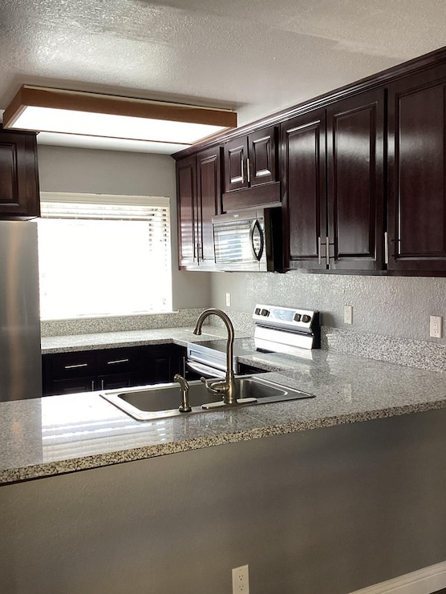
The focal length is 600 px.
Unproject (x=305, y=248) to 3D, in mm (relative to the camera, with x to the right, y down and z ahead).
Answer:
(448, -266, 3287)

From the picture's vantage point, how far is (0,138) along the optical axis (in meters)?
3.69

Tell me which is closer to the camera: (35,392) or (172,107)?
(172,107)

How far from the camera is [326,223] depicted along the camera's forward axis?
312 cm

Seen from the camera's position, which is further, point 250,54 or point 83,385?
point 83,385

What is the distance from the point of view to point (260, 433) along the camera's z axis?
2066 mm

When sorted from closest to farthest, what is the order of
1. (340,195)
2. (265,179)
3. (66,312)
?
(340,195), (265,179), (66,312)

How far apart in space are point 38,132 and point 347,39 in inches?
89.1

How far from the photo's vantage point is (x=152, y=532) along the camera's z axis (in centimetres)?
206

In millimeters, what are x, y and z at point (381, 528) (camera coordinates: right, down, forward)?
(657, 961, 2500)

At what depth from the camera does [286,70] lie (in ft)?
8.61

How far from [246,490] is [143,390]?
2.29 feet

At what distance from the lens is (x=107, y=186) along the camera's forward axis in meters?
4.56

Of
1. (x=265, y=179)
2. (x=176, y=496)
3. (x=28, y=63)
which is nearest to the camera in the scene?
(x=176, y=496)

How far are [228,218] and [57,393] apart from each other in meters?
1.59

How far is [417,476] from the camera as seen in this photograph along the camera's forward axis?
2570mm

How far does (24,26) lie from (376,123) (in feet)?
5.09

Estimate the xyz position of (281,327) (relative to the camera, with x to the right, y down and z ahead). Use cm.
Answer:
(39, 20, 399)

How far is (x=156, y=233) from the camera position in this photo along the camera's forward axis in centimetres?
485

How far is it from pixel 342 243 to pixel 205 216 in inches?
59.5

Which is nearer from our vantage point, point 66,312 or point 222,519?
point 222,519

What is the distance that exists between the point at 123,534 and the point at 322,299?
2104 mm

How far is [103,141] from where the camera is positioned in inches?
165
